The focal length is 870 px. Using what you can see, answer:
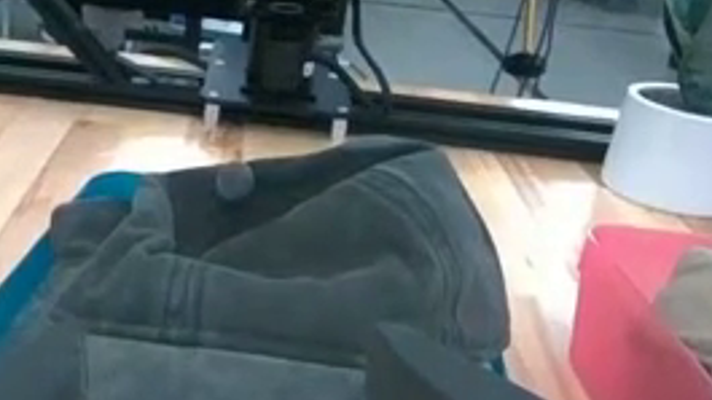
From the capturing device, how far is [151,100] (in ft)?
2.38

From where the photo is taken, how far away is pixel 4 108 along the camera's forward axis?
2.200 feet

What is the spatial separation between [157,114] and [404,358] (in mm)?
646

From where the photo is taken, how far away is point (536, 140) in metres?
0.78

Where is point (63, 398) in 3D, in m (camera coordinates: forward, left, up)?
(0.079, 0.028, -0.019)

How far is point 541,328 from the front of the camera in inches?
19.70

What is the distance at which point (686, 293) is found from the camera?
398 mm

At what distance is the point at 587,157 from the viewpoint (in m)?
0.79

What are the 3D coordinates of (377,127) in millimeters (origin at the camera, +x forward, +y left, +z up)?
(748, -14, 60)

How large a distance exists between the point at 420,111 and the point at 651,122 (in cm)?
18.4

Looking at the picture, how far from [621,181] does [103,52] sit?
0.42m

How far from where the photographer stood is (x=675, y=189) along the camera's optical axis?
700 millimetres

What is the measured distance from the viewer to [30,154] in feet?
1.95

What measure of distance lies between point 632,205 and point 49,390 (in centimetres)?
66.8

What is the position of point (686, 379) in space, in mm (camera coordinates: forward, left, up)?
(359, -120, -68)

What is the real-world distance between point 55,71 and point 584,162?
0.46 m

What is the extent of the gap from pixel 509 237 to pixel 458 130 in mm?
178

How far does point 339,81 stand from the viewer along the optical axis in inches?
29.85
